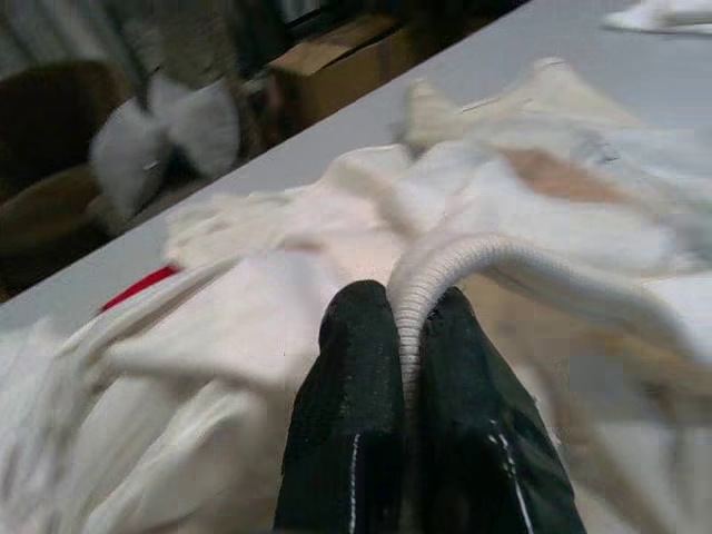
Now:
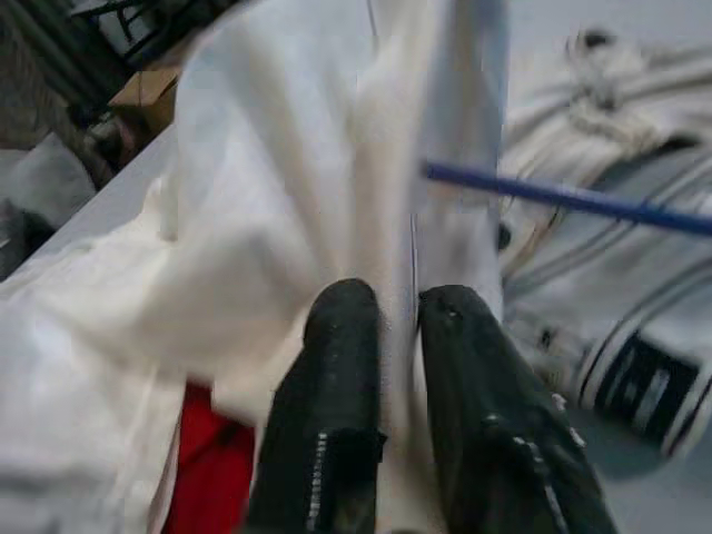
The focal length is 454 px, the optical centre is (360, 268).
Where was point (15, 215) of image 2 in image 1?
[166, 143]
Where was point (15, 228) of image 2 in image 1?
[163, 154]
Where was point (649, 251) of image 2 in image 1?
out of view
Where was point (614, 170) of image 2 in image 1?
out of view
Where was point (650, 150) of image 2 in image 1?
out of view
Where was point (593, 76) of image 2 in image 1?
out of view
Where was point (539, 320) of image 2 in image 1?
out of view
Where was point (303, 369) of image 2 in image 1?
on the gripper
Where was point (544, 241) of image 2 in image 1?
out of view
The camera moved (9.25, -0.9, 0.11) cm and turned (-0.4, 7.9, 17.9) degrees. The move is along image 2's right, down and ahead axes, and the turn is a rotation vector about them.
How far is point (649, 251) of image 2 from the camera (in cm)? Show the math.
Same point in image 1: out of view, so can't triangulate
Depth by eye: about 19.1 cm
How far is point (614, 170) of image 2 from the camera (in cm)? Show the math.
Same point in image 1: out of view, so can't triangulate
Depth by eye: about 20.2 cm
